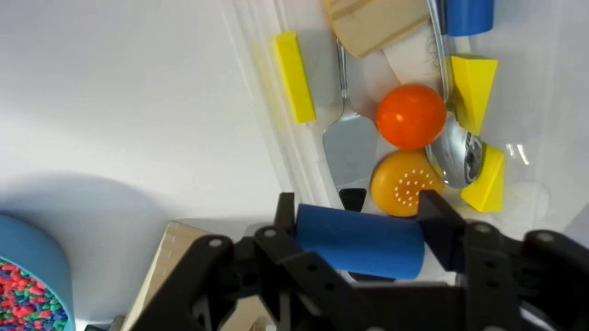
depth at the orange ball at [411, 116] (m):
0.27
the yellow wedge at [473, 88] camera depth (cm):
26
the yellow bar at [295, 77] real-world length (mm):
69
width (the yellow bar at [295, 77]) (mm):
17
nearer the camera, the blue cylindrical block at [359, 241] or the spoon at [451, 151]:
blue cylindrical block
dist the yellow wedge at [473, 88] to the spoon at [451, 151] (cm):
6
